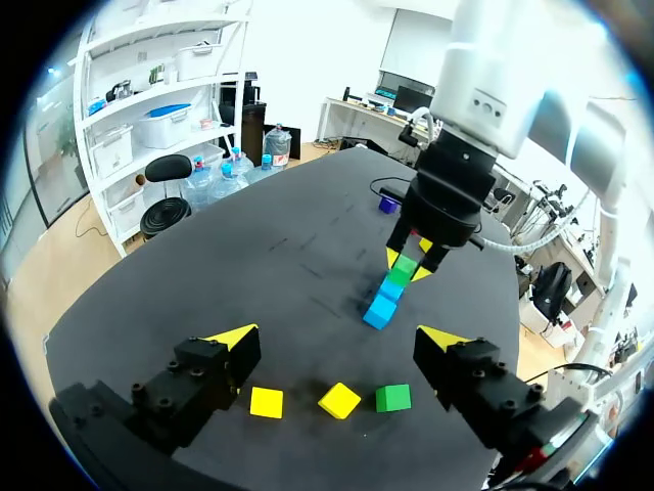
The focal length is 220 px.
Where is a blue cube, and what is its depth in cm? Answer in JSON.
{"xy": [380, 312], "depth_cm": 26.2}
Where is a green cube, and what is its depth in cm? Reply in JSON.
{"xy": [393, 398], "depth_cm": 18.5}
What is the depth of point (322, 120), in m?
2.564
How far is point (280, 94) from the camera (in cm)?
181.2
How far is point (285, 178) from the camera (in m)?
0.501
